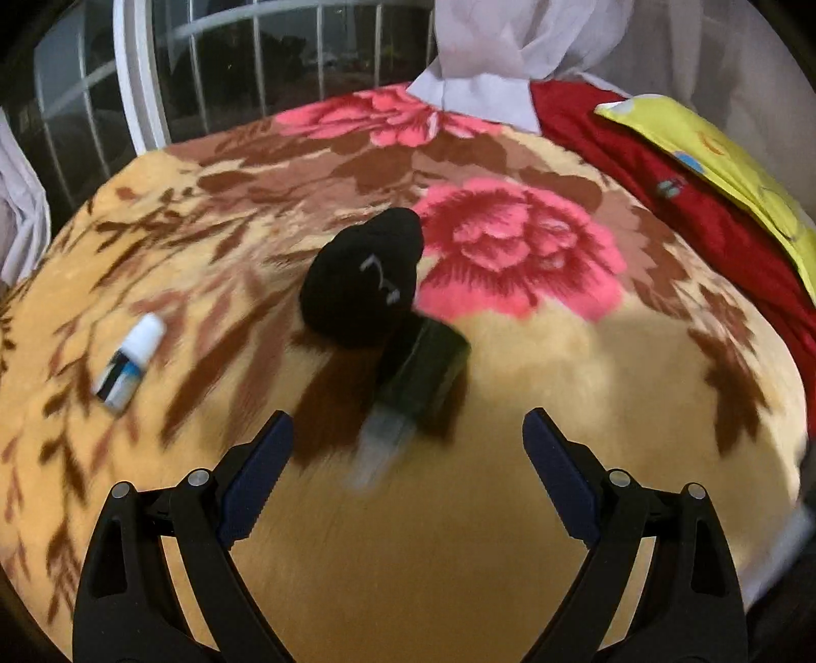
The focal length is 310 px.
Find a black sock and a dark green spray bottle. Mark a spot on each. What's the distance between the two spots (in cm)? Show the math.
Black sock: pixel (365, 278), depth ≈ 13.0 cm
Dark green spray bottle: pixel (416, 380), depth ≈ 13.4 cm
Offset in the image plane ≈ 4.8 cm
Depth offset = 13.4 − 13.0 = 0.4 cm
Distance = √(offset in the image plane² + depth offset²) = √(4.8² + 0.4²) = 4.8 cm
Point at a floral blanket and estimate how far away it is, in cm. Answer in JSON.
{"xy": [408, 536], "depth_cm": 10.9}
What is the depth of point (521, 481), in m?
0.122
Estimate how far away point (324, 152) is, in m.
0.295
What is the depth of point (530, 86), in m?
0.352
